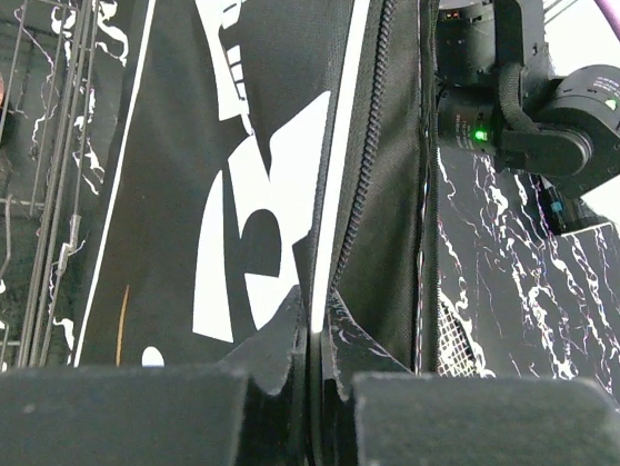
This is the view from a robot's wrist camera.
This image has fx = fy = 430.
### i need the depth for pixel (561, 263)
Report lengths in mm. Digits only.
640

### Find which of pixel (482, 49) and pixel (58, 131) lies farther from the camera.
pixel (58, 131)

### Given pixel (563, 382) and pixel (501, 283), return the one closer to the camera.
pixel (563, 382)

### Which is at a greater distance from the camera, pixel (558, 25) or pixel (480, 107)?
pixel (558, 25)

